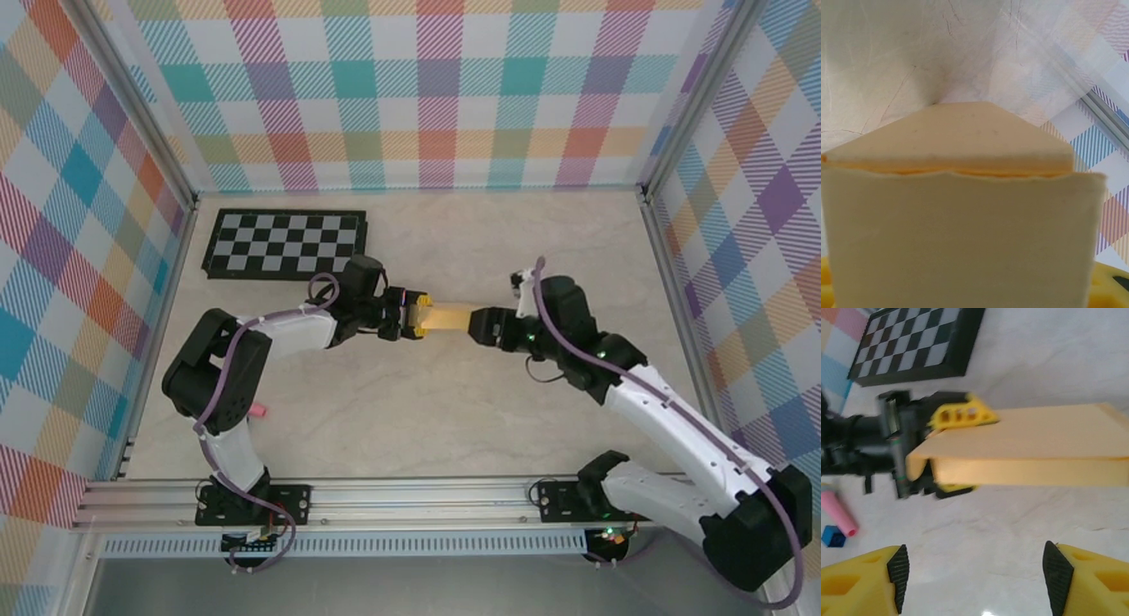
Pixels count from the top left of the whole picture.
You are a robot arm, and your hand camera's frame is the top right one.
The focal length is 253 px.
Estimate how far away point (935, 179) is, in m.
0.046
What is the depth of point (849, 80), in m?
0.109
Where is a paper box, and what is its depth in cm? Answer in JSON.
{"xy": [958, 225], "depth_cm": 4.7}
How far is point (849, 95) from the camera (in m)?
0.118
